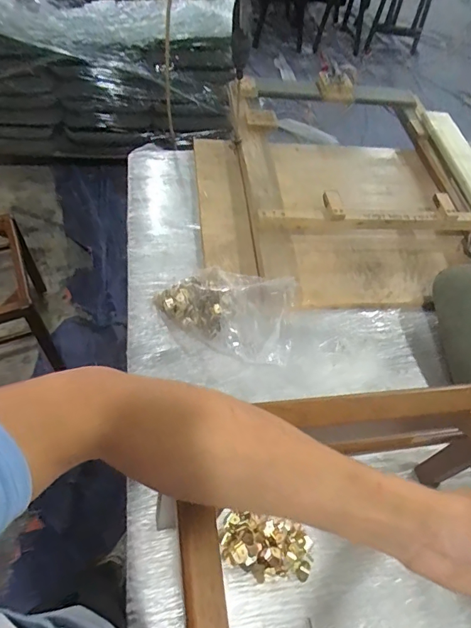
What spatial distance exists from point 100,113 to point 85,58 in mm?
343

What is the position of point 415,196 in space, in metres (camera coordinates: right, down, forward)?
(0.522, -0.341, 1.250)

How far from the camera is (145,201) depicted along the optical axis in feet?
3.653

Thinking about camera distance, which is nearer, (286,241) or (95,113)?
(286,241)

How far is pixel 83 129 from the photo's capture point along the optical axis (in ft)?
7.275

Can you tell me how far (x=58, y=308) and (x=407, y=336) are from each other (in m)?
1.520

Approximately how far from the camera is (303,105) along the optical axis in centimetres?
244.7

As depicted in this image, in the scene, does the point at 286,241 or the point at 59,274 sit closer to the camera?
the point at 286,241

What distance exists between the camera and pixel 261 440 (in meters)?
0.300

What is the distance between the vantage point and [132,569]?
0.658 metres

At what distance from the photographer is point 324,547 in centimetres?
70.7

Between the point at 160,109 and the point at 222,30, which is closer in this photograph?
the point at 222,30

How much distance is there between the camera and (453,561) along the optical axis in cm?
28.3

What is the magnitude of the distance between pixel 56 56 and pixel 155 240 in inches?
49.40

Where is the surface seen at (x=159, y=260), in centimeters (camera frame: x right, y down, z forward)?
(-18.4, -12.8, 103.9)

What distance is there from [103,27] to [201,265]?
1.241 m

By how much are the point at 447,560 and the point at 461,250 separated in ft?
3.236

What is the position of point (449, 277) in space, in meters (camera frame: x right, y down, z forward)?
(0.494, -0.085, 0.997)

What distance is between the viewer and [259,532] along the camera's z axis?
67.5 cm

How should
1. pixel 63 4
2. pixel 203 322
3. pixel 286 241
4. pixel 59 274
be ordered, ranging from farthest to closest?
1. pixel 59 274
2. pixel 63 4
3. pixel 286 241
4. pixel 203 322

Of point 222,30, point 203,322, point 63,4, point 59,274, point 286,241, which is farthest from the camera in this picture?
point 59,274

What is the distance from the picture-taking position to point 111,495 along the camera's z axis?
55.91 inches

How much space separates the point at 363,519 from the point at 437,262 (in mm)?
943
